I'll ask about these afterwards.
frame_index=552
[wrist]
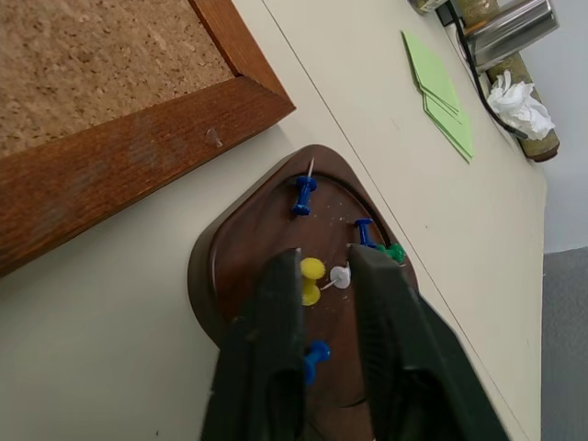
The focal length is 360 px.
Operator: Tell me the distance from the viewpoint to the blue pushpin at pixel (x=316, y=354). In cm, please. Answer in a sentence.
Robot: In this image, the depth of the blue pushpin at pixel (x=316, y=354) is roughly 11.2 centimetres.
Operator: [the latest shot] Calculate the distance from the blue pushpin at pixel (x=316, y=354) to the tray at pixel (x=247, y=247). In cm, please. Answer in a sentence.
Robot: The vector from the blue pushpin at pixel (x=316, y=354) to the tray at pixel (x=247, y=247) has a length of 3.9 centimetres.
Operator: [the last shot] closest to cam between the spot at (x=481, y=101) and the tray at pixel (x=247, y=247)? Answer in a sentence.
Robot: Depth-wise, of the spot at (x=481, y=101) and the tray at pixel (x=247, y=247), the nearer is the tray at pixel (x=247, y=247).
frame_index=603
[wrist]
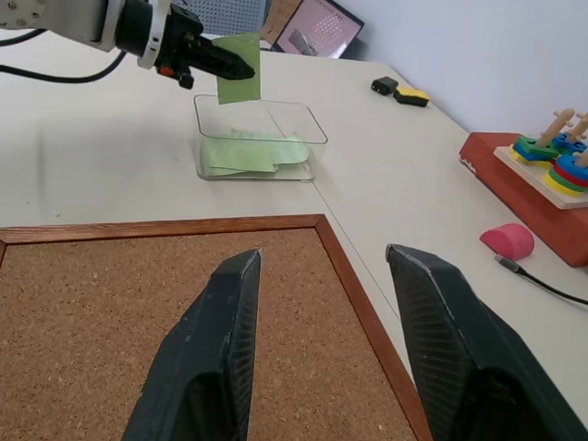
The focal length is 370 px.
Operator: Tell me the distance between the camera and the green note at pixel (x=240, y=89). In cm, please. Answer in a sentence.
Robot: Seen from the camera, the green note at pixel (x=240, y=89) lies at a depth of 40.4 centimetres.
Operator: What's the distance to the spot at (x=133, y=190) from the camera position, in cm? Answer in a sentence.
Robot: In camera coordinates, the spot at (x=133, y=190) has a depth of 35.4 centimetres.
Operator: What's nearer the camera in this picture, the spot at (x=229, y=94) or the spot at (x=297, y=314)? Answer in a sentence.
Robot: Between the spot at (x=229, y=94) and the spot at (x=297, y=314), the lens is nearest to the spot at (x=297, y=314).
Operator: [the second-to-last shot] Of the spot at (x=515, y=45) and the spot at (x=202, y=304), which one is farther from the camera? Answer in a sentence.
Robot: Of the spot at (x=202, y=304) and the spot at (x=515, y=45), the more distant from the viewpoint is the spot at (x=515, y=45).
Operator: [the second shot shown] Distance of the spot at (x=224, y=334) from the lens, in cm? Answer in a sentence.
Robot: The depth at the spot at (x=224, y=334) is 6.4 centimetres.
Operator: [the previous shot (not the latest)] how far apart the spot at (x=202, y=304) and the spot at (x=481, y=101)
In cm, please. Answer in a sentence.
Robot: In the real scene, the spot at (x=202, y=304) and the spot at (x=481, y=101) are separated by 49.2 centimetres, point to point.
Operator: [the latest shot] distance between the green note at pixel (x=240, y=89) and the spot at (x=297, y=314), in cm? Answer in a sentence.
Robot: Measured in 3D, the distance from the green note at pixel (x=240, y=89) to the spot at (x=297, y=314) is 25.8 centimetres.
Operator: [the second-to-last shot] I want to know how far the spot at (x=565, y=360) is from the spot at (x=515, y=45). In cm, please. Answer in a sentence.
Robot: The real-world distance between the spot at (x=565, y=360) and the spot at (x=515, y=45) is approximately 40.8 centimetres.
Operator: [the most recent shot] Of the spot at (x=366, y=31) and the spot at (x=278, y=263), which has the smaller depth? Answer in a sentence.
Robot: Of the spot at (x=366, y=31) and the spot at (x=278, y=263), the shallower in depth is the spot at (x=278, y=263).
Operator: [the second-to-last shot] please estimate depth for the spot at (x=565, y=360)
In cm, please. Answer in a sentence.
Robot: The spot at (x=565, y=360) sits 45.9 centimetres from the camera.
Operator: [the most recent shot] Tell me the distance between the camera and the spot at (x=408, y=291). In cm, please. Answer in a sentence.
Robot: The spot at (x=408, y=291) has a depth from the camera of 8.7 centimetres.
